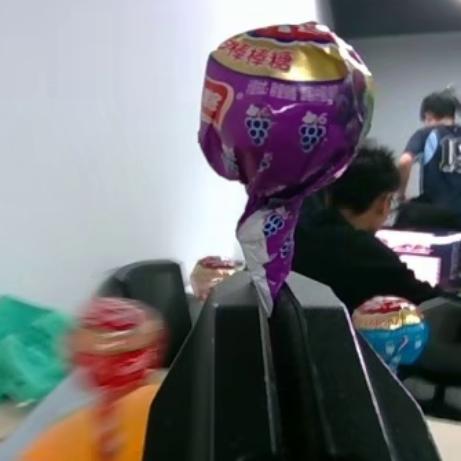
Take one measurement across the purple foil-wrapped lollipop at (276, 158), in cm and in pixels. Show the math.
Real size ≈ 2.3 cm
Opposite edges: (201, 118), (324, 184)
Apparent size = √((324 − 201)² + (184 − 118)²) = 140 px
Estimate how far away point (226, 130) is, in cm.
8.5
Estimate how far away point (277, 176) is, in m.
0.083
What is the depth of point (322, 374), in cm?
6.5
